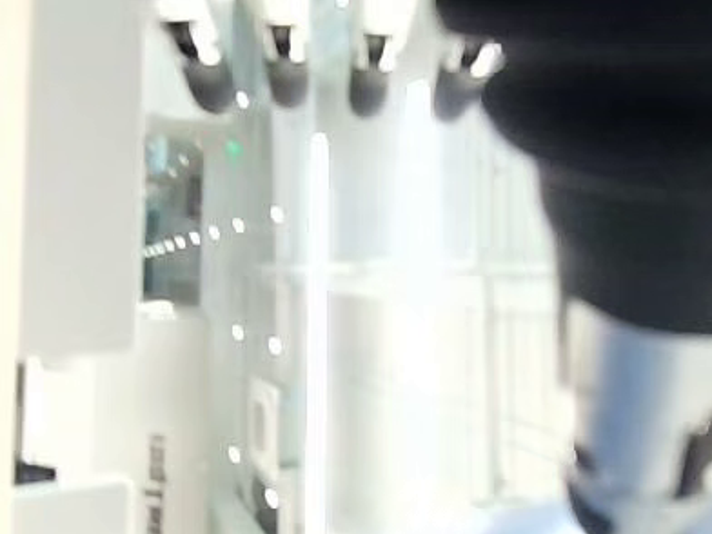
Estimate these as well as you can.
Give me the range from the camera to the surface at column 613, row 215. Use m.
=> 0.103 m.
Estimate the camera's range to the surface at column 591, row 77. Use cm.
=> 7.7 cm.
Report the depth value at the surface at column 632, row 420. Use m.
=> 0.170 m.
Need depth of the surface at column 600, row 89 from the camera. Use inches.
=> 3.1 in.
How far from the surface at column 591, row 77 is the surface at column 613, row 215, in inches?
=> 1.3 in.
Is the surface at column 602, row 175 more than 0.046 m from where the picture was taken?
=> Yes.
